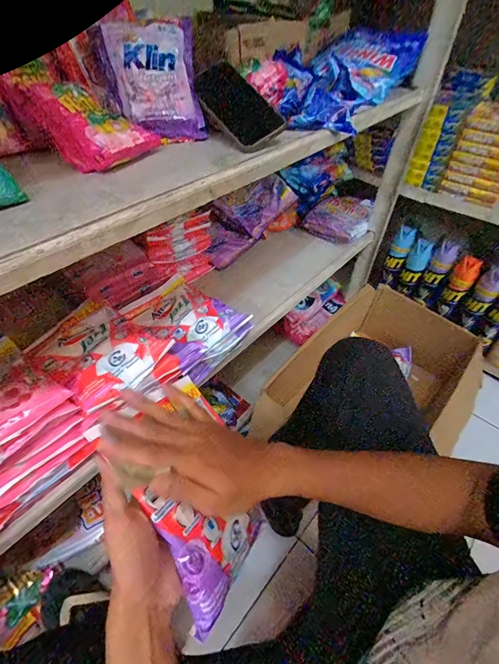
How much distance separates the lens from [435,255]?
1.078 meters

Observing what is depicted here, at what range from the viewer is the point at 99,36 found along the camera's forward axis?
0.407 meters

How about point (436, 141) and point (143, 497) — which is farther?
point (436, 141)

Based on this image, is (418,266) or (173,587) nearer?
(173,587)

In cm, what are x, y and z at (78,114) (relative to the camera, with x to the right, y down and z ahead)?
(-19.8, -25.3, 38.6)

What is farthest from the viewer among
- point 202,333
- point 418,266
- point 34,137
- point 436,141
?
point 418,266

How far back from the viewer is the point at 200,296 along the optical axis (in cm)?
65.0

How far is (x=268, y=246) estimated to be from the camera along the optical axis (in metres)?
0.920

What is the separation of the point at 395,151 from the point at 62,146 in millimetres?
693

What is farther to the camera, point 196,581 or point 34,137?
point 34,137

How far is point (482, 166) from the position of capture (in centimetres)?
79.0

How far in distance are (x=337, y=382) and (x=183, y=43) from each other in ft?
1.911

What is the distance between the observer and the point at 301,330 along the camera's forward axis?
104.7cm

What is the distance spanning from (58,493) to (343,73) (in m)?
0.817

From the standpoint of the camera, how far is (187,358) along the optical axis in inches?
21.52

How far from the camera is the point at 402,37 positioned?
0.650 metres

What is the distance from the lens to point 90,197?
35.2cm

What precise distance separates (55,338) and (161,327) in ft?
0.564

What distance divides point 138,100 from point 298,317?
2.370 ft

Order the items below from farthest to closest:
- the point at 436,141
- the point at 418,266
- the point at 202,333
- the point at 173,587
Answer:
1. the point at 418,266
2. the point at 436,141
3. the point at 202,333
4. the point at 173,587

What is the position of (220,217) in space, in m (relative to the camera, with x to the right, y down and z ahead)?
(-0.077, -0.306, 0.887)

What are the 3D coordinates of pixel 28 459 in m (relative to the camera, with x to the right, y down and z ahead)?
(-0.279, 0.161, 0.420)

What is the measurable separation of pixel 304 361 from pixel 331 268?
328 millimetres
